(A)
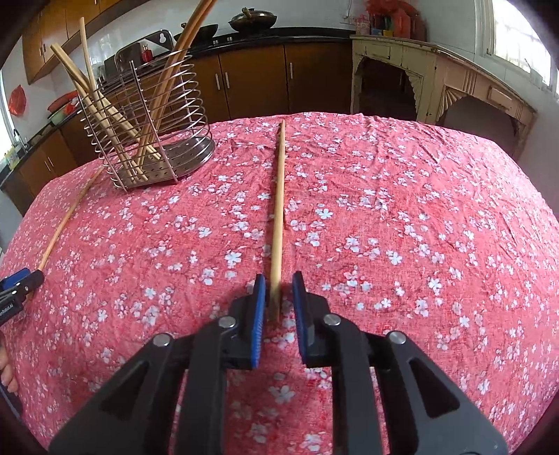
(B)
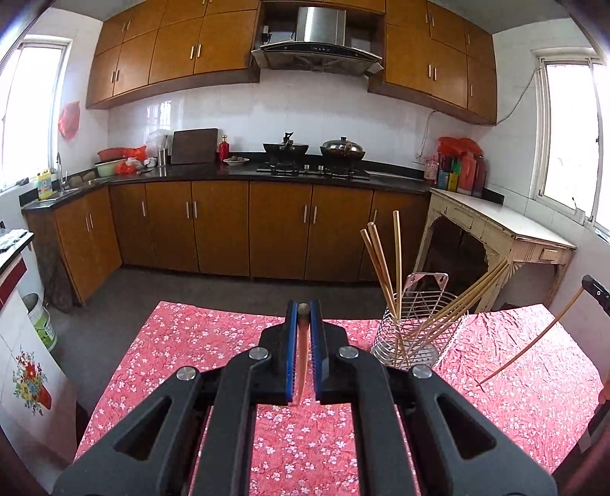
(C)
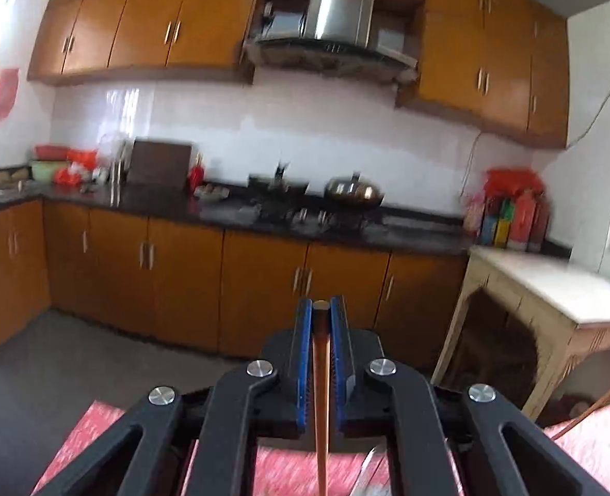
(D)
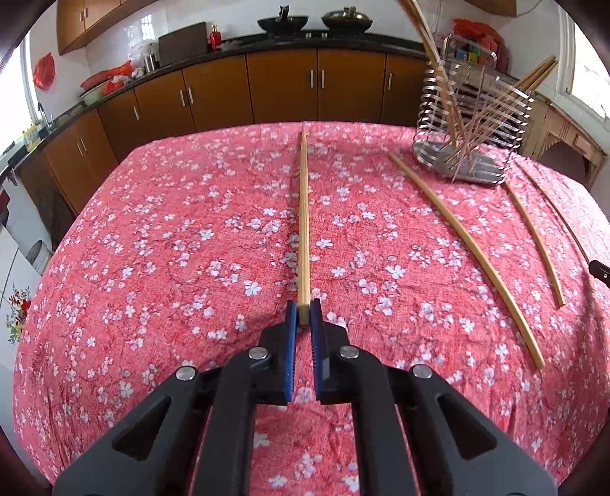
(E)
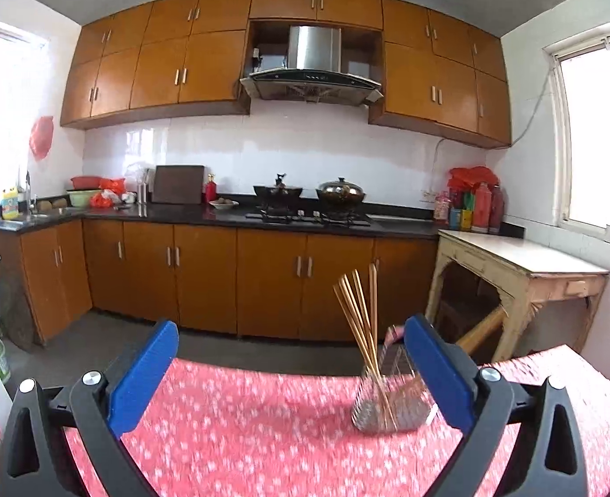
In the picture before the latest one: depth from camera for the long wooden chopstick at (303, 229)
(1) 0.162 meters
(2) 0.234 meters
1
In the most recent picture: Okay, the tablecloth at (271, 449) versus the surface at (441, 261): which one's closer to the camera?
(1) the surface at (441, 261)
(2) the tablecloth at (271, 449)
2
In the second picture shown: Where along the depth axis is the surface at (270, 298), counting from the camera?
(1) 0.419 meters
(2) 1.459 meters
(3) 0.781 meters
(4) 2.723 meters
2
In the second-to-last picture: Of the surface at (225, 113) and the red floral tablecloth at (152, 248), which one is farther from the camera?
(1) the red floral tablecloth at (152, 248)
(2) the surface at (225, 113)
2
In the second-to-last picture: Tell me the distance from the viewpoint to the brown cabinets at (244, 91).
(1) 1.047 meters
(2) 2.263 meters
1
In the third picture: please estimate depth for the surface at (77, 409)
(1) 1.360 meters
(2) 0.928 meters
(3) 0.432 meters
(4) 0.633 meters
2
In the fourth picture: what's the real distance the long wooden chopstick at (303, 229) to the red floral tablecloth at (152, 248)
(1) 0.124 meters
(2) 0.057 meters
1
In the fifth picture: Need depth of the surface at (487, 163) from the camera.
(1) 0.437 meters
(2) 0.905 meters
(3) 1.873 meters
3
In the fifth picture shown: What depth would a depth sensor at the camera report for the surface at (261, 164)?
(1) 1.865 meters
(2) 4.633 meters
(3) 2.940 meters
1
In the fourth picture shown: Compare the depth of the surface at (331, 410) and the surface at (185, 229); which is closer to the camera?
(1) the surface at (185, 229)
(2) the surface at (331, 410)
2
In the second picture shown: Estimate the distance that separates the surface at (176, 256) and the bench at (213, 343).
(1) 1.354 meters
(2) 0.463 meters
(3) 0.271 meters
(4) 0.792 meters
1
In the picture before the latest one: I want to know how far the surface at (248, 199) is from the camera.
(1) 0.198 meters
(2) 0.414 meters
1
